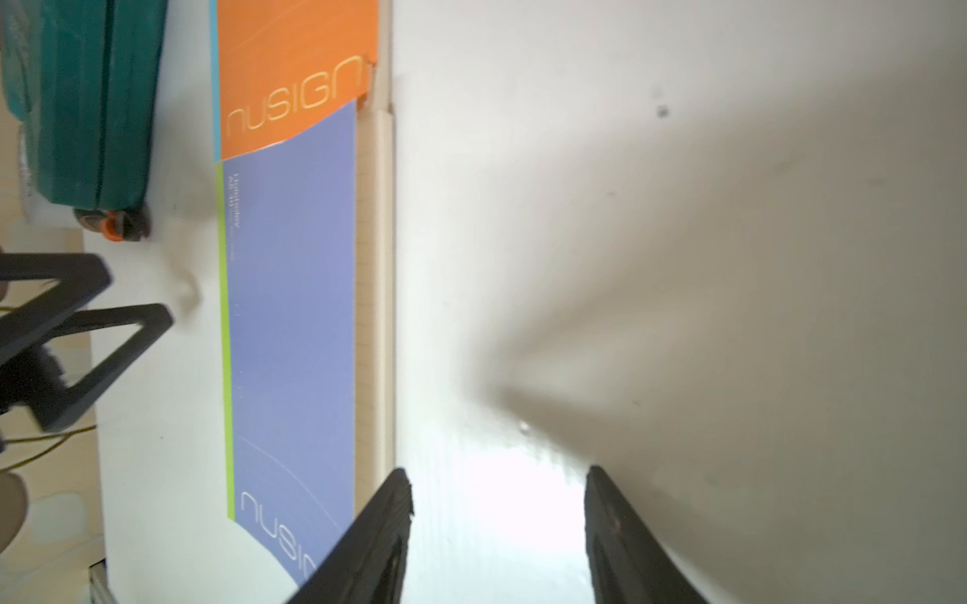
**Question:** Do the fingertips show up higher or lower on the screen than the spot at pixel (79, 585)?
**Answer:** The fingertips are higher in the image.

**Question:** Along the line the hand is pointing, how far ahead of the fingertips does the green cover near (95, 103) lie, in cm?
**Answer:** For the fingertips to be even with the green cover, the arm must advance 21.7 cm.

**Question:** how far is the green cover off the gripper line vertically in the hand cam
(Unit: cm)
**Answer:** In the gripper's frame, the green cover sits relative to its pointing line, up or down, at 9.6 cm up.

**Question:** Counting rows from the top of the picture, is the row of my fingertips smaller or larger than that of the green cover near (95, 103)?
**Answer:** The row number is larger for the fingertips.

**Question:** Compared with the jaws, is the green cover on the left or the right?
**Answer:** In this image, the green cover sits on the gripper's left.

